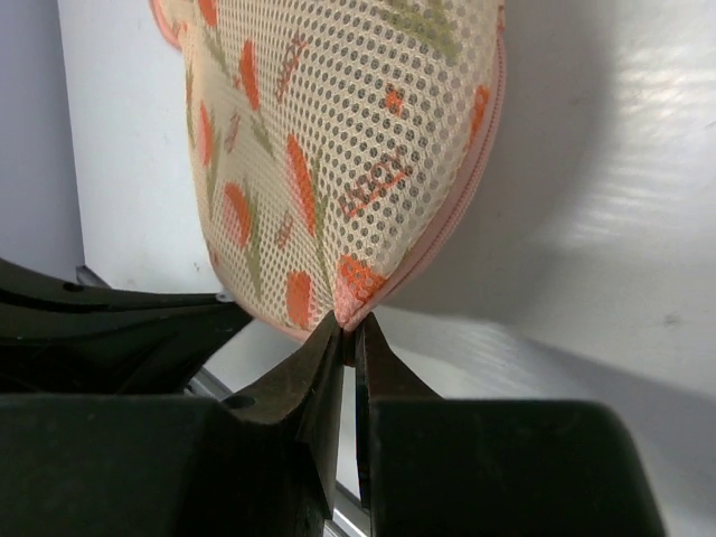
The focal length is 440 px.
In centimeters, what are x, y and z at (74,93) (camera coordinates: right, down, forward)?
(-37.2, -21.9, 55.2)

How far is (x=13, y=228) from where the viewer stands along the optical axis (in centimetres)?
59.7

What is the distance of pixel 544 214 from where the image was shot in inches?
5.47

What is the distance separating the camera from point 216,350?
22.3 centimetres

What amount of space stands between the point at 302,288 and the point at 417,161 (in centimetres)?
6.7

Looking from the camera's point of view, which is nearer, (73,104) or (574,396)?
(574,396)

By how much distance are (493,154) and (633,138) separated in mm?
43

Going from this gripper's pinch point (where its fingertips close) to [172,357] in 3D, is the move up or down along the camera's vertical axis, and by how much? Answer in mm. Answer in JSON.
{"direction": "down", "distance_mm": 26}

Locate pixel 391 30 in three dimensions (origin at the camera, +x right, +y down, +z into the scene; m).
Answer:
(0.005, -0.054, 0.101)

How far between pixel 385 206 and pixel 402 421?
0.08m

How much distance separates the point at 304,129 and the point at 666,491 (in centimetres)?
14.5

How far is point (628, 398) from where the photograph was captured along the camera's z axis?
0.13 meters

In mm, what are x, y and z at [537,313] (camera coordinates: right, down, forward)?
(56, 16, 145)

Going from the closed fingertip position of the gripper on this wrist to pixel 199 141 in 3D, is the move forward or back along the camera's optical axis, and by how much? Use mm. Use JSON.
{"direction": "forward", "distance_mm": 45}

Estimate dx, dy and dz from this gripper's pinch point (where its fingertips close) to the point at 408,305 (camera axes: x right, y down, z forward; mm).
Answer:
(23, -2, 37)

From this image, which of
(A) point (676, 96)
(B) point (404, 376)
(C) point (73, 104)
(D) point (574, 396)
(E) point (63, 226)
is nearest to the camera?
(B) point (404, 376)

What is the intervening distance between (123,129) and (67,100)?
0.27 meters

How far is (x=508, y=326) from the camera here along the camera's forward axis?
15.4 centimetres

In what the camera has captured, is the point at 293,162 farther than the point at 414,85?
Yes

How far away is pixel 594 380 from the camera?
0.441 feet

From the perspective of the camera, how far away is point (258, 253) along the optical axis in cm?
17.0

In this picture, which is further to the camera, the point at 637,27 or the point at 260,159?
the point at 260,159

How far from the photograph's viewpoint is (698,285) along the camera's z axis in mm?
112

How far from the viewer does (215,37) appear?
0.531ft

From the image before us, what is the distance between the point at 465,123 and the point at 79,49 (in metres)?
0.58

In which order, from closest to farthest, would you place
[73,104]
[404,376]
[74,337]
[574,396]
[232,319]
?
[404,376]
[574,396]
[74,337]
[232,319]
[73,104]

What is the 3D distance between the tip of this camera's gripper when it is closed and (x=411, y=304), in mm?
43
